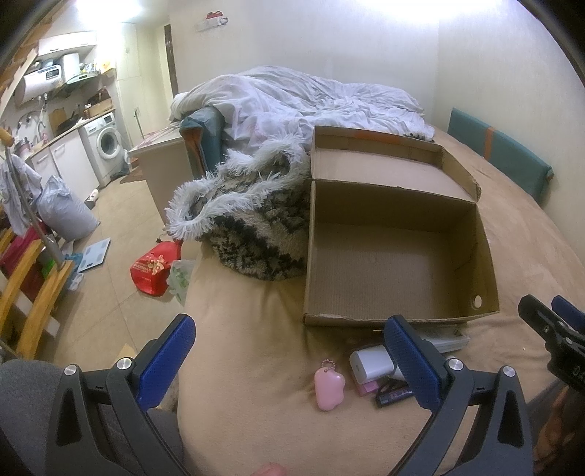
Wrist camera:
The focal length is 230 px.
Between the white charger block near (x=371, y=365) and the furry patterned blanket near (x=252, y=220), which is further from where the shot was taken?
the furry patterned blanket
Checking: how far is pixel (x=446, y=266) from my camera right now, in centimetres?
33.9 cm
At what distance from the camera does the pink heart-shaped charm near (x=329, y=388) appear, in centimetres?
22.2 cm
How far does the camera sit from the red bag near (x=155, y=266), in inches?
35.2 in
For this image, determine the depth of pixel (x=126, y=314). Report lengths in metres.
0.800 m
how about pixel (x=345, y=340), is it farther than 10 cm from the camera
yes
